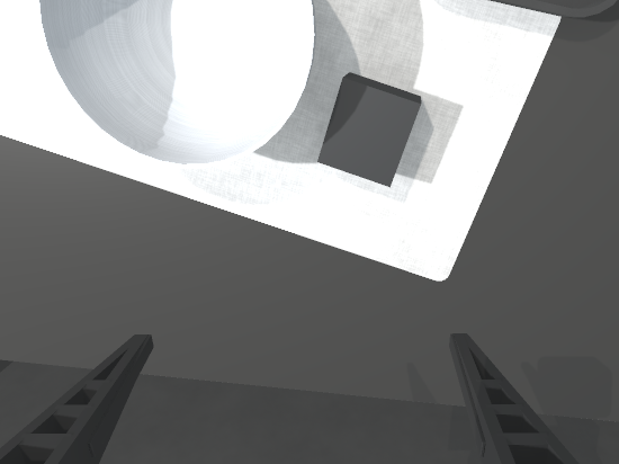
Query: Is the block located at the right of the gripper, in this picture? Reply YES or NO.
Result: YES.
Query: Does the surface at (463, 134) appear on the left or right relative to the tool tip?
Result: right
